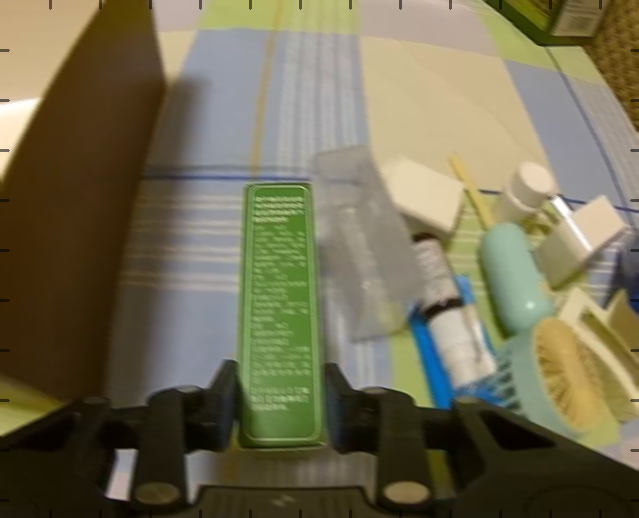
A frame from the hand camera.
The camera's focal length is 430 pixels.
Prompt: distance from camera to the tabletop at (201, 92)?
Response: Its depth is about 11.6 inches.

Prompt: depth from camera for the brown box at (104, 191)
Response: It's roughly 7.5 inches from the lens.

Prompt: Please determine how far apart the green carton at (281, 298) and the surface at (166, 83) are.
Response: I'd say 9.2 inches.

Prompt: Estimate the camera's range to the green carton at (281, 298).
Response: About 6.0 inches from the camera.

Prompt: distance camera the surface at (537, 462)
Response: That's 2.5 inches.

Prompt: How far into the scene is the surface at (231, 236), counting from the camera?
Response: 9.4 inches from the camera.

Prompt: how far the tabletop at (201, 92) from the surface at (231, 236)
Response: About 5.2 inches, straight-line.

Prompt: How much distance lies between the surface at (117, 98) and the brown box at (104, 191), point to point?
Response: Around 2.0 inches, point to point.

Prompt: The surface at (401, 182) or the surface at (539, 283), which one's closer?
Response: Pretty sure it's the surface at (539, 283).

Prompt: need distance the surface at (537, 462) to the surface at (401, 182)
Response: About 7.5 inches apart.

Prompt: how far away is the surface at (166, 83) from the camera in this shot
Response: 11.7 inches from the camera.

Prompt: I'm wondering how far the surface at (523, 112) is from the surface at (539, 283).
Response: Close to 7.6 inches.

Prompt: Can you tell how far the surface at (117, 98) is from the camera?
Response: Estimated at 7.6 inches.

